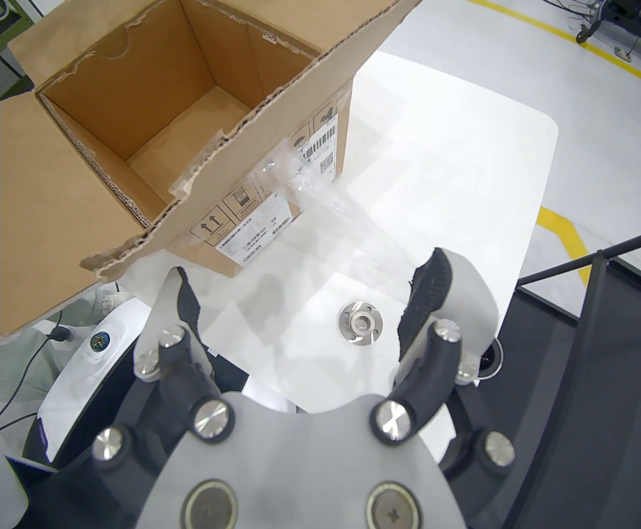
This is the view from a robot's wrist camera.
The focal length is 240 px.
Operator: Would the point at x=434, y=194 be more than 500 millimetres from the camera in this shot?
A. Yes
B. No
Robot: B.
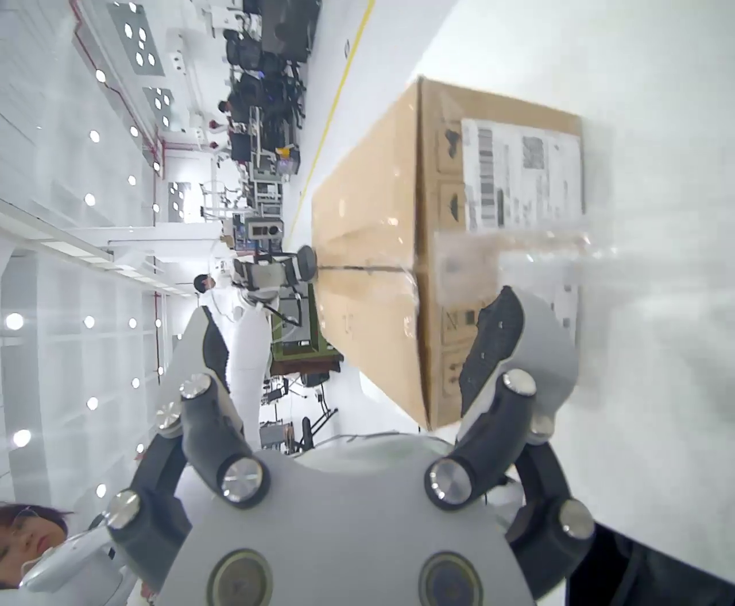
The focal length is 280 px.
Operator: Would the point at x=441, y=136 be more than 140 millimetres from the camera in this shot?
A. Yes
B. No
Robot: A.
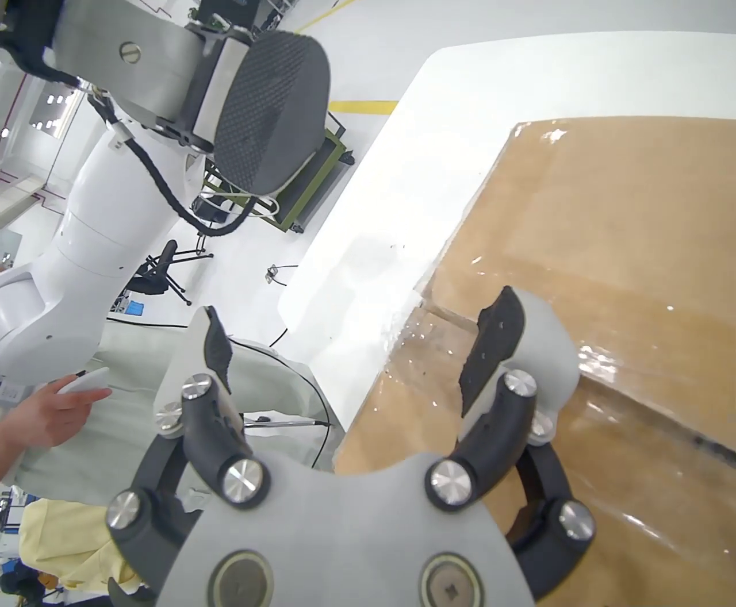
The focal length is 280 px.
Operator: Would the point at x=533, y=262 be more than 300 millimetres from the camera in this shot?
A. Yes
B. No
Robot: B.
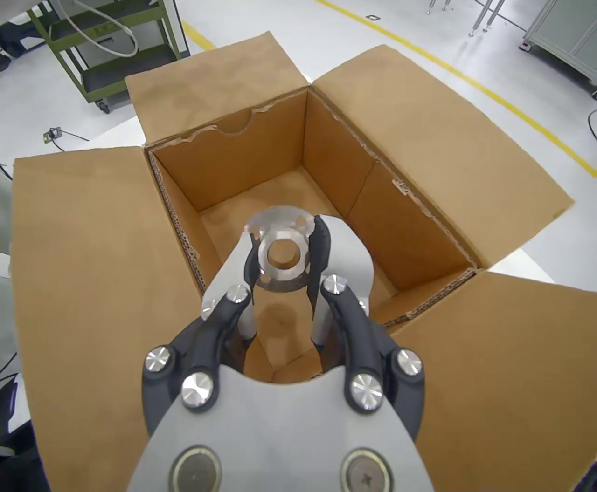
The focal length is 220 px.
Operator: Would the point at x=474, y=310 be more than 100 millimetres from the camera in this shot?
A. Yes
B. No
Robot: A.
